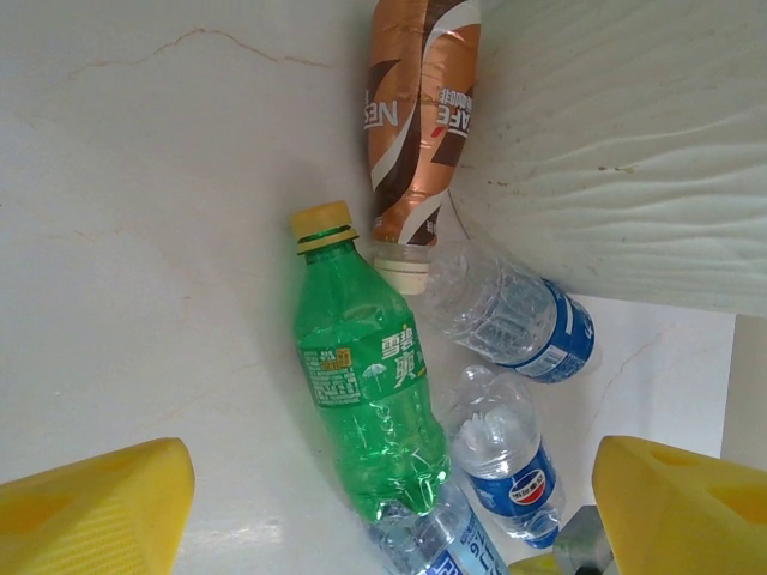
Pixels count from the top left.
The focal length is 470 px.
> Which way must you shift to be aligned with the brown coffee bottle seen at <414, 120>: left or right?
right
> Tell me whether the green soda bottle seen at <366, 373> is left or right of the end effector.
left
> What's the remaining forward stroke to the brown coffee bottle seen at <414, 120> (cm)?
18.4 cm
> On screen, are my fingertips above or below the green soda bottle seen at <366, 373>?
below
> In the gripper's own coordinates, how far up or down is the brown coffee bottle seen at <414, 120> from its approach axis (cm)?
4.5 cm up
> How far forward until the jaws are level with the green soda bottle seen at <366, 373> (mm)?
112 mm
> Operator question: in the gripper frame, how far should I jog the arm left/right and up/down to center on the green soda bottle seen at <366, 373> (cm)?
1.1 cm left and 6.0 cm down
